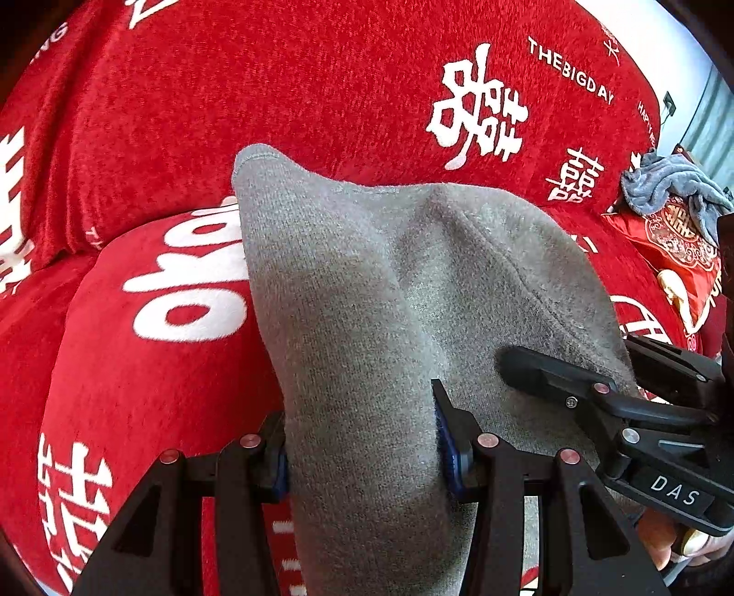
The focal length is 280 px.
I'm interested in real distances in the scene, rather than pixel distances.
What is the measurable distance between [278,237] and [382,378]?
0.230ft

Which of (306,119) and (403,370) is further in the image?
(306,119)

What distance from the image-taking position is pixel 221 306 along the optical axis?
0.744 feet

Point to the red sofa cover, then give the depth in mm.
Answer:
(320, 92), 239 mm

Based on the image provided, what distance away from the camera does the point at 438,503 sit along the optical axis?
6.9 cm

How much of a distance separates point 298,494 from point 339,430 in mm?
24

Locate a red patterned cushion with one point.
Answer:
(678, 247)

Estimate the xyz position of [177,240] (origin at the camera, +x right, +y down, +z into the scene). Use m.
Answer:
(-0.233, -0.087, 0.278)

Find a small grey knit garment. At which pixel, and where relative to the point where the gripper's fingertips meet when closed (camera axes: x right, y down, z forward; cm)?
(367, 284), offset (-0.1, -4.5, -2.7)

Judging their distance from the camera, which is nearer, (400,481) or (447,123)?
(400,481)

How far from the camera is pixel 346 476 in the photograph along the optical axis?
2.75 inches

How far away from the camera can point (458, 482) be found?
0.213 feet

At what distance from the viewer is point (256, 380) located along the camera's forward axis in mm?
188

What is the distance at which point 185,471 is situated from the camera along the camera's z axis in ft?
0.198

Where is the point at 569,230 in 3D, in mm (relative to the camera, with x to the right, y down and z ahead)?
(419, -172, 468)

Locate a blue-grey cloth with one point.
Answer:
(670, 188)

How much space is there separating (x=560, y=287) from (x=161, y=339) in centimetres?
28.6

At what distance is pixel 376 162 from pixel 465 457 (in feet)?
1.160

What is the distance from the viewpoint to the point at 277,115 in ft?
0.795

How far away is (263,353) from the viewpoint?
20.3 cm
